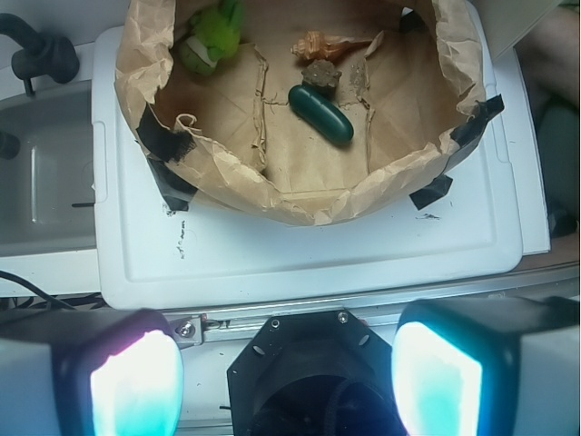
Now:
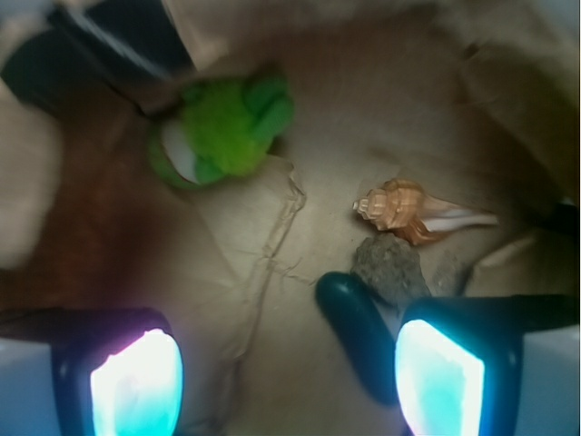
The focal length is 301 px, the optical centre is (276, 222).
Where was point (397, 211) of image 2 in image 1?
[310, 41]
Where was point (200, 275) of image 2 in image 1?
[226, 118]
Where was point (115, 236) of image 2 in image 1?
[174, 115]
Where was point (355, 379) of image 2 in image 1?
[327, 142]
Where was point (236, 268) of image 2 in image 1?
[244, 108]
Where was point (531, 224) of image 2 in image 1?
[391, 34]
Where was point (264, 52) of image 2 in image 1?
out of view
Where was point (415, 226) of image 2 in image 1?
[323, 47]
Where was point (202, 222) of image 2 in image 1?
[218, 92]
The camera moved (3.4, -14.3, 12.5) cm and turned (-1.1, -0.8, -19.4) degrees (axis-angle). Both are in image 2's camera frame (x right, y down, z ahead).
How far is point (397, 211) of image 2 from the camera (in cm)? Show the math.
In image 1: (310, 41)
Lens distortion: small
Corrected for the turn = (310, 41) rotated by (1.1, 0.8, 19.4) degrees = (375, 55)
Disparity in y = 55 - 211 = -156 px
Pixels from centre = 55 - 222 = -167 px
Depth = (focal length * move down - pixels from centre * move ahead) / disparity = (301 * (-14.3) - (-167) * 12.5) / (-156) = (-4304.3 - (-2087.5)) / (-156) = -2216.8 / (-156) = 14.2 cm
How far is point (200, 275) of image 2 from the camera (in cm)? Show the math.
In image 1: (226, 118)
Lens distortion: small
Corrected for the turn = (226, 118) rotated by (1.1, 0.8, 19.4) degrees = (268, 102)
Disparity in y = 102 - 275 = -173 px
Pixels from centre = 102 - 222 = -120 px
Depth = (focal length * move down - pixels from centre * move ahead) / disparity = (301 * (-14.3) - (-120) * 12.5) / (-173) = (-4304.3 - (-1500)) / (-173) = -2804.3 / (-173) = 16.2 cm
